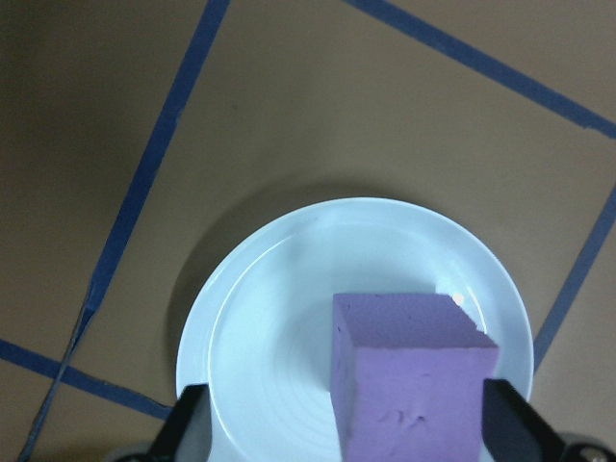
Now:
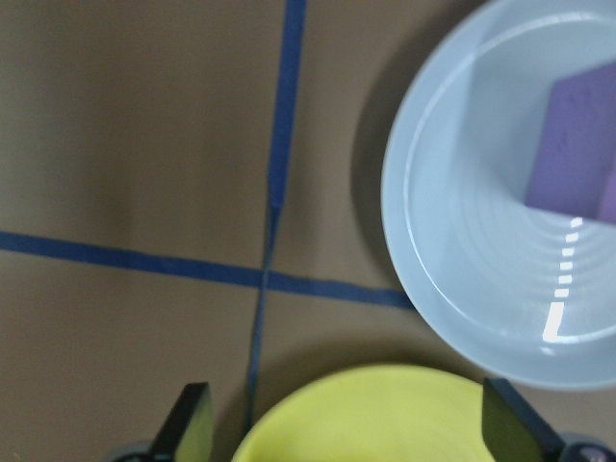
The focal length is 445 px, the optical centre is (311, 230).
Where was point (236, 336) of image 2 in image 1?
[17, 417]
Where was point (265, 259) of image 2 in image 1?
[66, 354]
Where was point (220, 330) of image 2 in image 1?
[3, 408]
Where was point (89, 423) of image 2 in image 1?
out of view
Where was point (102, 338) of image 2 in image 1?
out of view
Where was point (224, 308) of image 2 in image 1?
[13, 389]
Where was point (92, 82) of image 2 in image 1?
out of view
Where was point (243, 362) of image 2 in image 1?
[17, 443]
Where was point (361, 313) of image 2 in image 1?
[146, 425]
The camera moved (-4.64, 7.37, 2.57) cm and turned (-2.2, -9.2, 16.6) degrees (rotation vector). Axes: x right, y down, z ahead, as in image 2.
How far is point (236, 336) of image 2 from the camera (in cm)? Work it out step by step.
Same point in image 1: (17, 417)
Lens distortion: small
Without the rotation = (17, 417) rotated by (2.2, 9.2, -16.6) degrees = (169, 443)
Shift in y = 443 - 336 = 107 px
Pixels from centre = 443 - 230 = 213 px
Depth = (focal length * move down - pixels from centre * move ahead) / shift = (445 * 7.37 - 213 * 2.57) / 107 = (3279.65 - 547.41) / 107 = 2732.24 / 107 = 25.5 cm
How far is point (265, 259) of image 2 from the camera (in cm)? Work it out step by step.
Same point in image 1: (66, 354)
Lens distortion: small
Without the rotation = (66, 354) rotated by (2.2, 9.2, -16.6) degrees = (192, 379)
Shift in y = 379 - 259 = 120 px
Pixels from centre = 379 - 230 = 149 px
Depth = (focal length * move down - pixels from centre * move ahead) / shift = (445 * 7.37 - 149 * 2.57) / 120 = (3279.65 - 382.93) / 120 = 2896.72 / 120 = 24.1 cm
